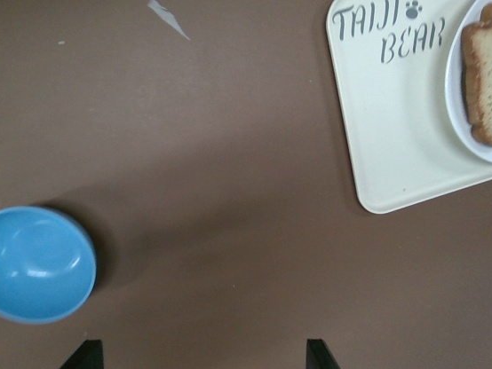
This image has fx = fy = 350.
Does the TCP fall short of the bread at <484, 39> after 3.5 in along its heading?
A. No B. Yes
B
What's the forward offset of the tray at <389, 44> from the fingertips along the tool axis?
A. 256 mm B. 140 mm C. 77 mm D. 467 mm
A
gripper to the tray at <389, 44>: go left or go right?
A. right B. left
A
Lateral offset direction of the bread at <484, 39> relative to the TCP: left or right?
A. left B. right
B
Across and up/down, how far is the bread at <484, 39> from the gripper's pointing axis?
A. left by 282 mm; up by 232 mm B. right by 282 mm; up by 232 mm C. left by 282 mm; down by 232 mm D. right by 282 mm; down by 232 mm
B
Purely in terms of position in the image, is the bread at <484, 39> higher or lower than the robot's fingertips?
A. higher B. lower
A
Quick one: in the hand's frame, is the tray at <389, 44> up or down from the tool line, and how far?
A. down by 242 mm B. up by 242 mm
B
